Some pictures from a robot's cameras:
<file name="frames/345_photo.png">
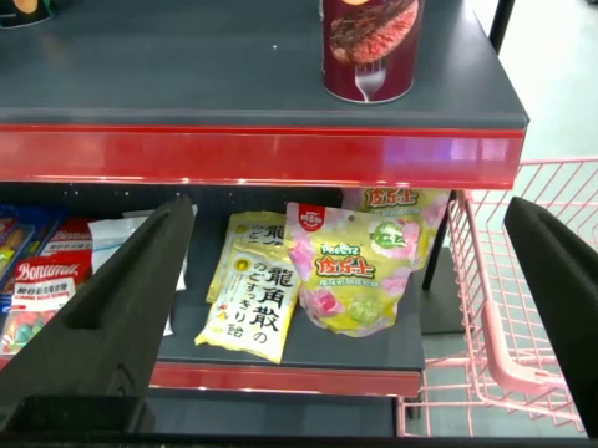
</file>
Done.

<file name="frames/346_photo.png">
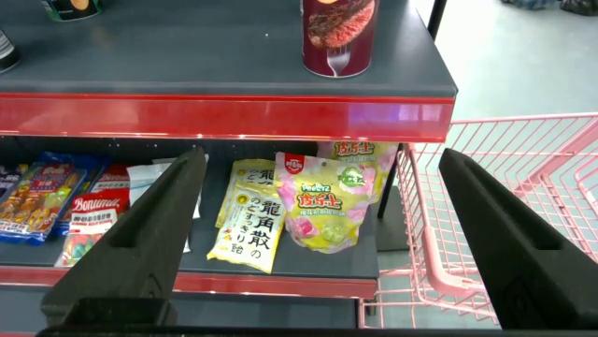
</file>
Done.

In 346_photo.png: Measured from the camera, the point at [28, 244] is 64.0 cm away.
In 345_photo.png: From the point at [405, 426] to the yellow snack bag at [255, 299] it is 57.2 cm.
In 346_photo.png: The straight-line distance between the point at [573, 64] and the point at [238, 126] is 268.7 cm.
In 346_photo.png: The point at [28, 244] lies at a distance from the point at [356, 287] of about 67.9 cm.
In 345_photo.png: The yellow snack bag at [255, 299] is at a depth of 63.4 cm.
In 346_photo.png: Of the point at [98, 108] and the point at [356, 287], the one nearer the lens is the point at [98, 108].
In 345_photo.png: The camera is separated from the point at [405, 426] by 94.7 cm.
